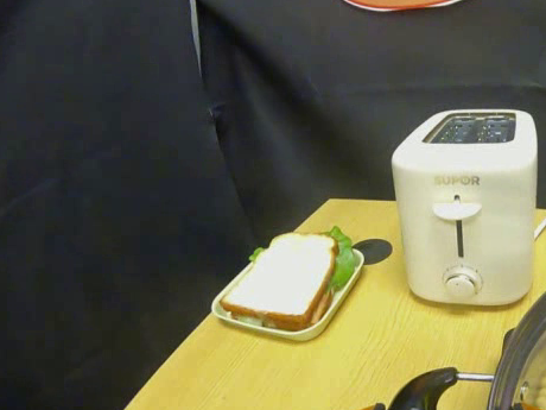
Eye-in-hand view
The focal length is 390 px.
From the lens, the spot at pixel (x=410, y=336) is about 27.5cm away.
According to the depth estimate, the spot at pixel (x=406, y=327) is 28.7cm from the camera.
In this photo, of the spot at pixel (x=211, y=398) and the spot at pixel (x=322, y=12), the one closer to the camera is the spot at pixel (x=211, y=398).
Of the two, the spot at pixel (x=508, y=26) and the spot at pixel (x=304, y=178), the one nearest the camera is the spot at pixel (x=508, y=26).
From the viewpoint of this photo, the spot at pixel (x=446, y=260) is 27.3cm away.
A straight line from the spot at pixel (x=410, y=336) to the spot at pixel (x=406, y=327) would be 1.3cm long.
